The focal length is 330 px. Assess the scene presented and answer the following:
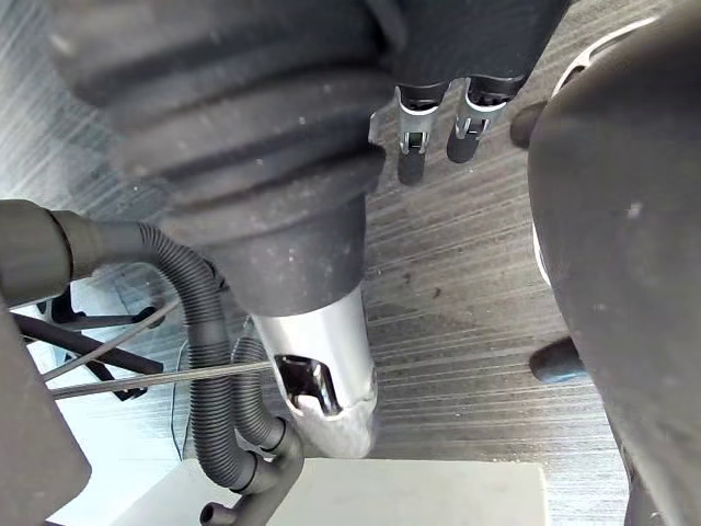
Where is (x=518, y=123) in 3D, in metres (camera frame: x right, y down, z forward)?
(0.287, -0.246, 0.537)

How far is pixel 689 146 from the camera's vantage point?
0.089m

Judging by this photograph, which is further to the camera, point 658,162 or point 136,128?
point 658,162

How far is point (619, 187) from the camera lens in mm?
111

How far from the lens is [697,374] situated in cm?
9.3

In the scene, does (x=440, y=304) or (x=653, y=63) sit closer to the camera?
(x=653, y=63)

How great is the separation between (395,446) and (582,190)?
752mm

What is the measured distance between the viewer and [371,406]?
86 mm

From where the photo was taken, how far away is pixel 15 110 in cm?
100.6

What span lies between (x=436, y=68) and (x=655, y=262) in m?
0.088

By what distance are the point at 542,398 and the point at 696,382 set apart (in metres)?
0.630

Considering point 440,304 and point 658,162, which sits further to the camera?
point 440,304

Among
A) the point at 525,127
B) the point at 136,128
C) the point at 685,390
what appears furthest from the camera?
the point at 525,127

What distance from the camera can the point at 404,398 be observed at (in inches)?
28.28

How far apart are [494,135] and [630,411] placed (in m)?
0.540

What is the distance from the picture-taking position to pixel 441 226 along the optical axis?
61.4 centimetres

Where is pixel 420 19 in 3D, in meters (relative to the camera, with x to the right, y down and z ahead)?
(0.015, -0.051, 0.065)

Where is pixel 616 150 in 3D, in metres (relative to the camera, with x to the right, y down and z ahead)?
(0.093, -0.042, 0.111)

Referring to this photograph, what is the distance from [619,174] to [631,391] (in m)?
0.076

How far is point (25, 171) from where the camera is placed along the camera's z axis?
41.24 inches

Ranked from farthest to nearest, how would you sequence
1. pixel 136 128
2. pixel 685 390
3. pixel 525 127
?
pixel 525 127
pixel 685 390
pixel 136 128

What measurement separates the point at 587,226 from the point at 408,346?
0.592 metres

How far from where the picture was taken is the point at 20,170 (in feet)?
3.473
